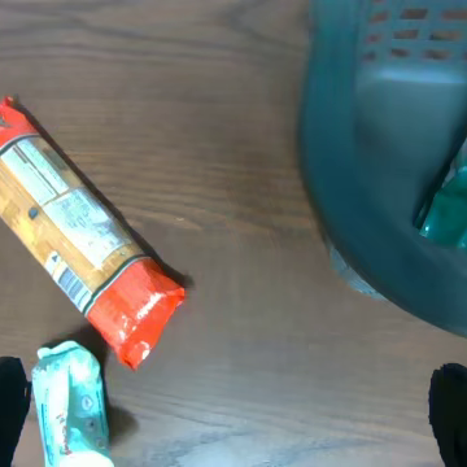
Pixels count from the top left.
Q: Determine the 3D coordinates of the red-ended packet in the camera frame, defined as x right, y up, z backward, and express them in cm.
A: (-10.0, -4.4, -37.4)
Q: Compute the offset of the teal pack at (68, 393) from the fingertips (where they meet when closed) in the camera frame, x right, y up, z backward, in cm.
A: (-13.3, -10.0, -25.6)
